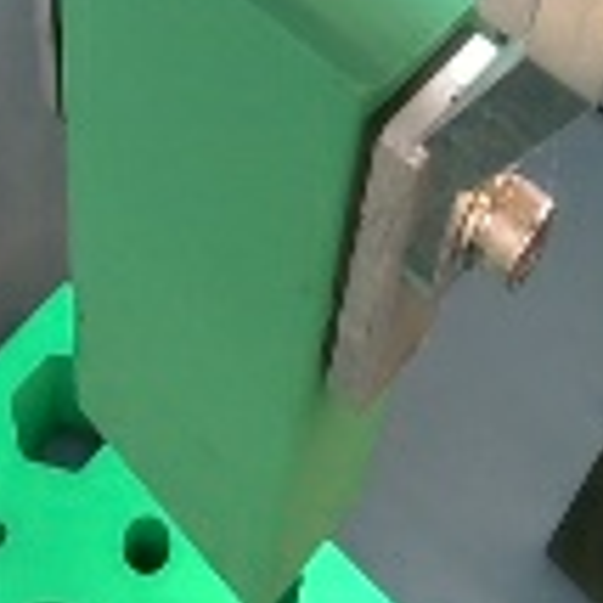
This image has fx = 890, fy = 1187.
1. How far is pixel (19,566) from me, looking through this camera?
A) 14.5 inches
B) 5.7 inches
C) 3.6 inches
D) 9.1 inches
A)
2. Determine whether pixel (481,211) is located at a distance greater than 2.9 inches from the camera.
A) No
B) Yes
B)
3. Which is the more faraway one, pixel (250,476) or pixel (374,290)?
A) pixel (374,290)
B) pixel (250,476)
B)
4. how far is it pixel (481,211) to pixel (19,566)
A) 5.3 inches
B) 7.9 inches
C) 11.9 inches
C)
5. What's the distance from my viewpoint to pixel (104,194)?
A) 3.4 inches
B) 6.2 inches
B)
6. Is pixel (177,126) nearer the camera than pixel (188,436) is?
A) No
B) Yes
B)
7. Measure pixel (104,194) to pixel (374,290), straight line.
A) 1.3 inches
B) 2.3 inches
B)
